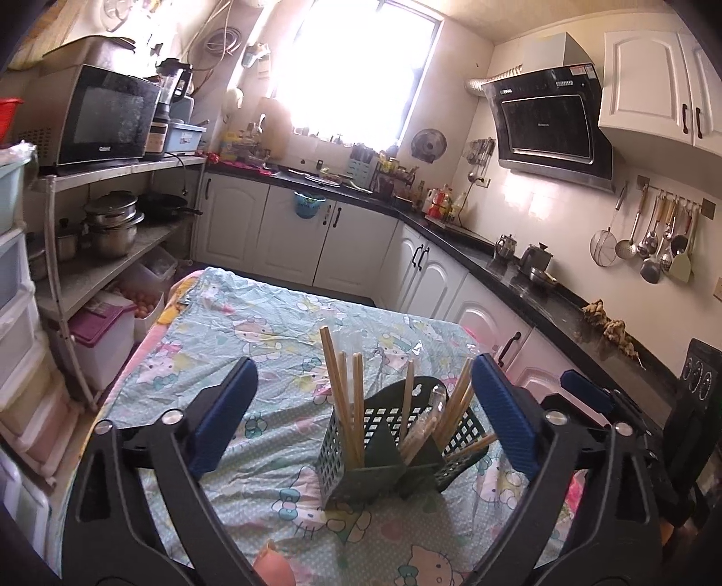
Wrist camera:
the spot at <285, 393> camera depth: 39 centimeters
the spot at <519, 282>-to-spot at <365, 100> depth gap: 101 centimeters
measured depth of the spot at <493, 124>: 173 centimeters
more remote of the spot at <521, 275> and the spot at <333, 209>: The spot at <333, 209>
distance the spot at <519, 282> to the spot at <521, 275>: 21 centimeters
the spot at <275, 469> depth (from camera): 27 centimeters
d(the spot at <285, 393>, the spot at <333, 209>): 138 centimeters
